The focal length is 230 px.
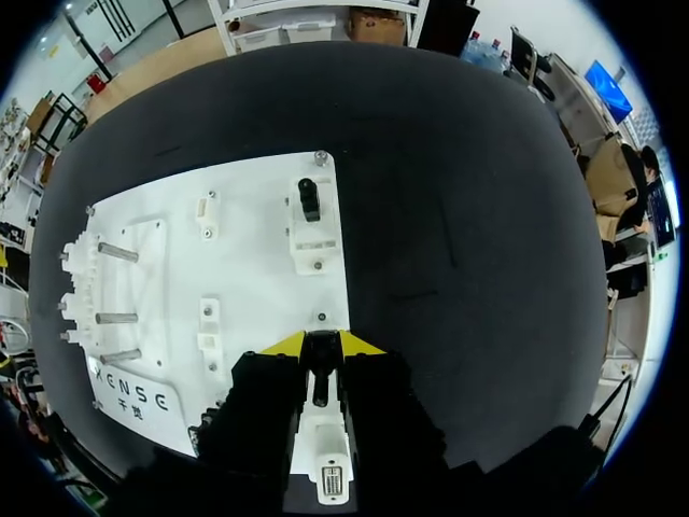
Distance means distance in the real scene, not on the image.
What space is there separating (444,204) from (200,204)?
181 millimetres

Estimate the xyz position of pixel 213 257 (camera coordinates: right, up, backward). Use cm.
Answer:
(-8.3, -0.4, -14.5)

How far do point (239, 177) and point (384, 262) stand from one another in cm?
12.5

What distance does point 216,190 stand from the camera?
157 millimetres

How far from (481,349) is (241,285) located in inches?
7.17

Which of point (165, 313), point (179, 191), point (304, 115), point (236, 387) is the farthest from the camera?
point (304, 115)

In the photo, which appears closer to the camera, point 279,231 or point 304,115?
point 279,231

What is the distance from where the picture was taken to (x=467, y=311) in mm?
142

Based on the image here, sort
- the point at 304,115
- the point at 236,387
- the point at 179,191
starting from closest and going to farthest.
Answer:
the point at 236,387, the point at 179,191, the point at 304,115

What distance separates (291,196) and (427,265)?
0.10 m

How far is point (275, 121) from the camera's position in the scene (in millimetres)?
177

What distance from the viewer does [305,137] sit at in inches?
6.78

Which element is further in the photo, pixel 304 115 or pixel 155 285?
pixel 304 115

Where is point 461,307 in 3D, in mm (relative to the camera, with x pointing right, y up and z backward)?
(94, -40, -143)

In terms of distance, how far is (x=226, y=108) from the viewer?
18.3cm

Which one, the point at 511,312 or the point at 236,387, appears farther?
the point at 511,312

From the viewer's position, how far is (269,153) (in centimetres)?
16.8

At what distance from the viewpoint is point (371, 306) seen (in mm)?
144

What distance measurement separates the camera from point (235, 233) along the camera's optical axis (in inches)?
5.86

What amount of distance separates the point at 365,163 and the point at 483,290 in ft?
0.44

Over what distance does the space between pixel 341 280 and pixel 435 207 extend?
3.59 inches

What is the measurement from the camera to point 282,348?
8.6cm

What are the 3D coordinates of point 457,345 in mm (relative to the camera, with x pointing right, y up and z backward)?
(90, -68, -137)
